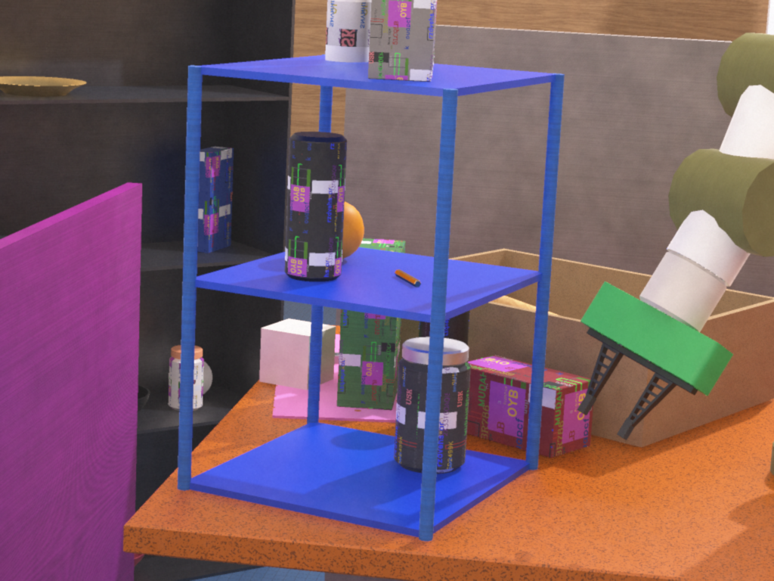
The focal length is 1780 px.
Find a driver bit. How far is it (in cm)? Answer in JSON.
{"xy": [407, 278], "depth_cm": 165.8}
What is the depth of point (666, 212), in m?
2.549
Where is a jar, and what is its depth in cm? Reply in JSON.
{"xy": [416, 402], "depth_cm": 171.2}
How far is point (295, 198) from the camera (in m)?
1.631
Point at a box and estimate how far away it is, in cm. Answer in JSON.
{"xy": [511, 404], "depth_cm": 184.1}
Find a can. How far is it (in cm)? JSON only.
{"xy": [315, 206], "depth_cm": 162.5}
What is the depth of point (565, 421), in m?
1.821
